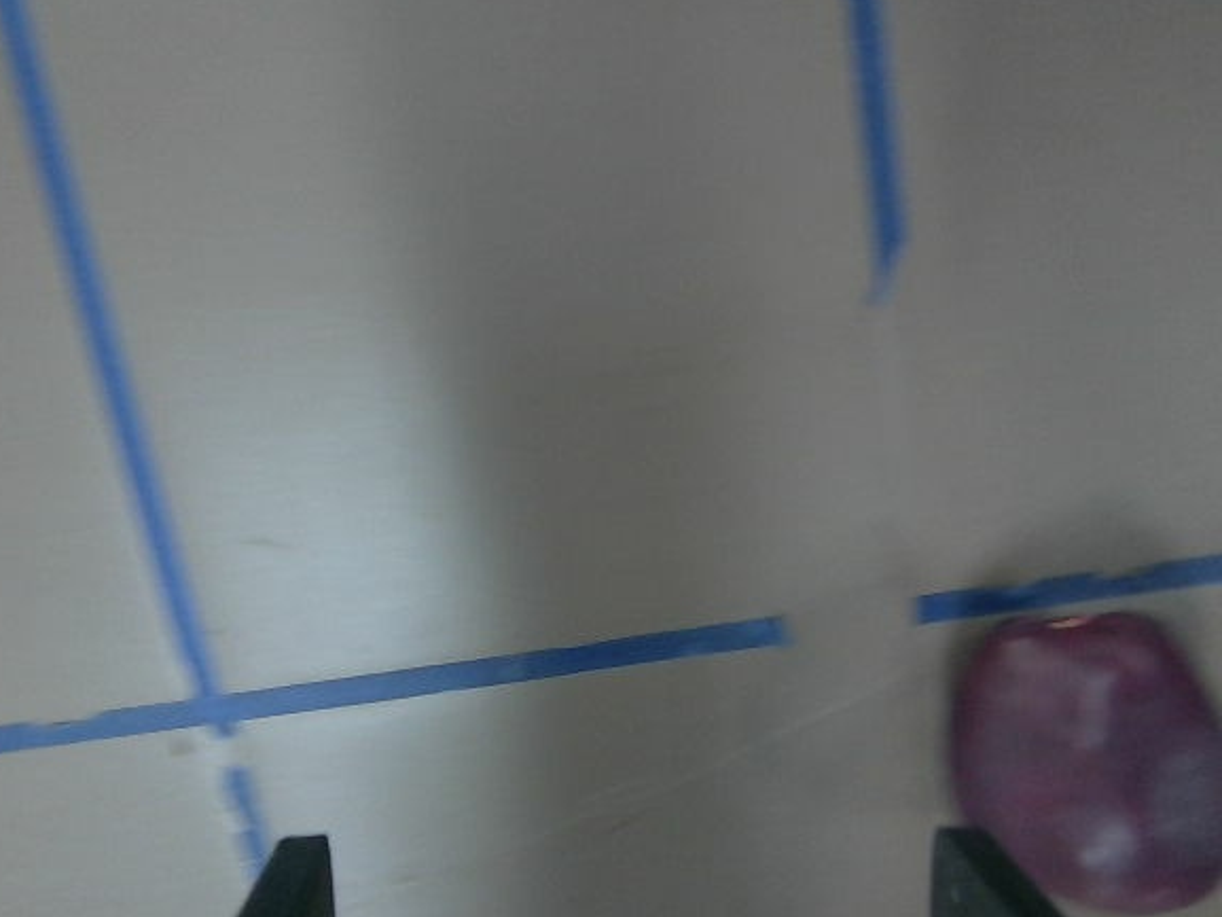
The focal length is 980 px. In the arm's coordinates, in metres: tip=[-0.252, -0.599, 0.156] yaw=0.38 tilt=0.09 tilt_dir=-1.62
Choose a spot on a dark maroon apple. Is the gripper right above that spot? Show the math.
Dark maroon apple: at (1083, 738)
Where the gripper would land: (609, 578)
Gap right in the picture ≈ 0.147 m
Gap up in the picture ≈ -0.048 m
Picture right, in the arm's axes = (cos(yaw), sin(yaw)) = (cos(0.38), sin(0.38)) = (0.929, 0.371)
Picture up, in the arm's axes = (-sin(yaw), cos(yaw)) = (-0.371, 0.929)
Move = gap right · picture right + gap up · picture up = 0.147 · (0.929, 0.371) + (-0.048) · (-0.371, 0.929) = (0.154, 0.010) m
Goal = tip + move = (-0.252, -0.599) + (0.154, 0.010) = (-0.098, -0.589) m
Length of the move = √(0.154² + 0.010²) = 0.154 m
Lined up (within 0.02 m)? 0.154 ≥ 0.02, so no
